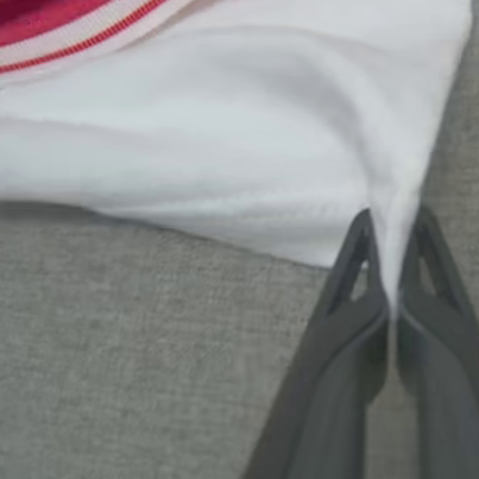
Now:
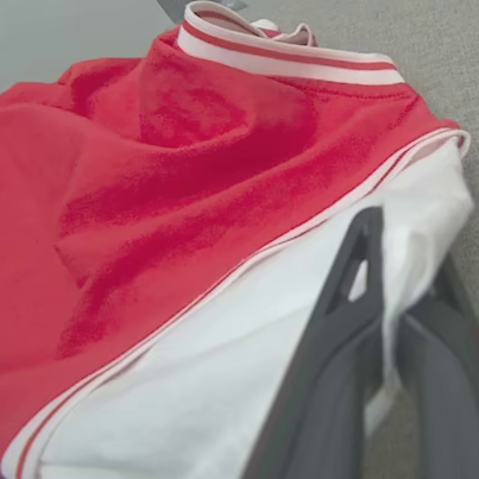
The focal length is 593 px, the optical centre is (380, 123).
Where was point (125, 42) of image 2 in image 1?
out of view
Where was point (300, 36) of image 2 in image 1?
out of view
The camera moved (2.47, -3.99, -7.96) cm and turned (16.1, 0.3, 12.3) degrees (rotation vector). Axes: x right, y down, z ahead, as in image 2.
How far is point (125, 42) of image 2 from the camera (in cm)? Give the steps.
Same point in image 1: out of view, so can't triangulate
Estimated depth ≈ 75.3 cm
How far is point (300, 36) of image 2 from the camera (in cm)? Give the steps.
Same point in image 1: out of view, so can't triangulate
Estimated depth ≈ 26.9 cm
